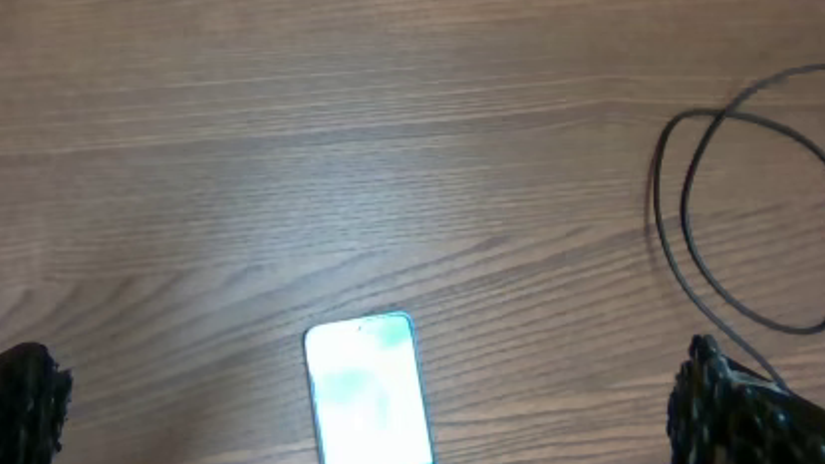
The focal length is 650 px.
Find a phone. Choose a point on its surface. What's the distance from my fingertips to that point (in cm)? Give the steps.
Where the fingertips would meet: pixel (370, 381), depth ≈ 9.5 cm
Phone: pixel (359, 351), depth ≈ 44.3 cm
Ahead = object depth - fingertip depth = 44.3 - 9.5 = 34.8 cm
Right of the fingertips ≈ -1.1 cm
Down from the fingertips ≈ 10.2 cm
Total distance = √(ahead² + right² + down²) = √(34.8² + (-1.1)² + 10.2²) = 36.3 cm
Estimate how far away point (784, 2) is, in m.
0.62
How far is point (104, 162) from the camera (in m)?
0.45
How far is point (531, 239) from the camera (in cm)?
50.1
